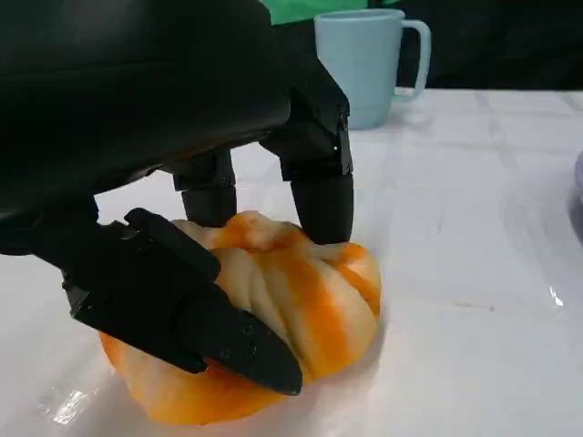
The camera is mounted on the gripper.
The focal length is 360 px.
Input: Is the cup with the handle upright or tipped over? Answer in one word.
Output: Upright
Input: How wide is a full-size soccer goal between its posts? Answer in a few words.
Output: About 7.3 metres (24 feet)
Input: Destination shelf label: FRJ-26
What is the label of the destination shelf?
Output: The destination shelf label is FRJ-26.
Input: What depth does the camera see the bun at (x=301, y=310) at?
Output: roughly 11.5 cm
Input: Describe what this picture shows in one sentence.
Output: A black robotic hand is holding a round, orange and cream bun-like item on a white surface, with a light blue mug behind it.
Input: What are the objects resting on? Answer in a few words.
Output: A shiny white tabletop
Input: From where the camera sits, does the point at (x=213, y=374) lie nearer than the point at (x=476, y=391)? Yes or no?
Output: yes
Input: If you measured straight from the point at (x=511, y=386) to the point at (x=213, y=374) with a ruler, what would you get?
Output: roughly 10.8 cm
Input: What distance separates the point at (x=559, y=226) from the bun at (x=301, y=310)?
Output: roughly 17.9 cm
